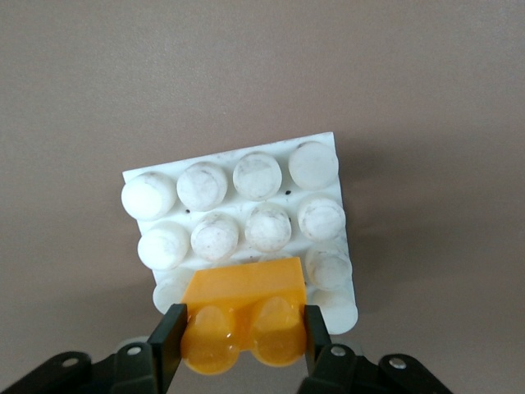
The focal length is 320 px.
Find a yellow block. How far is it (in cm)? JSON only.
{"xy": [247, 307], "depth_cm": 15.4}
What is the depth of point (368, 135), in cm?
19.3
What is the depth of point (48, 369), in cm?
10.1
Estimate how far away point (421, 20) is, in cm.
17.7
